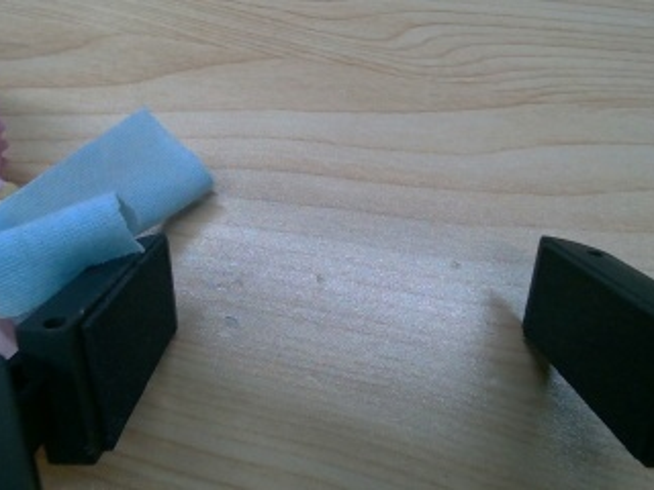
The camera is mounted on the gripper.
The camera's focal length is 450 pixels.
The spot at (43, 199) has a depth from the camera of 8.4 cm.
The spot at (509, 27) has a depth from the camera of 15.1 cm.
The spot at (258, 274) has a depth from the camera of 10.7 cm.
